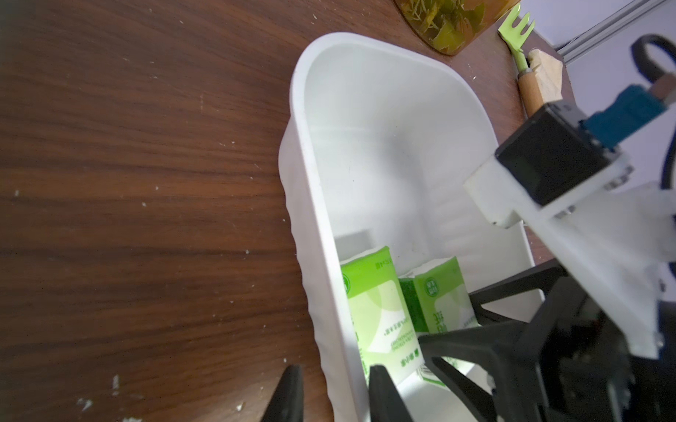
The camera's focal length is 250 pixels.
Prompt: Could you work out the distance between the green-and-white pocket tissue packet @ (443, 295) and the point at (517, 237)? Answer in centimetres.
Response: 6.8

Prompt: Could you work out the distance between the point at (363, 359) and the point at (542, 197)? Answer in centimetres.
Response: 10.9

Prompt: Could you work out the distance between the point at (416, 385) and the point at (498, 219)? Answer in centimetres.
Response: 13.1

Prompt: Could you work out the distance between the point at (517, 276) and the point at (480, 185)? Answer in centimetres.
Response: 9.1

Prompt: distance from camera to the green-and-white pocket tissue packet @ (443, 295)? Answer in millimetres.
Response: 164

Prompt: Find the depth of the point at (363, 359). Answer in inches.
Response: 5.0

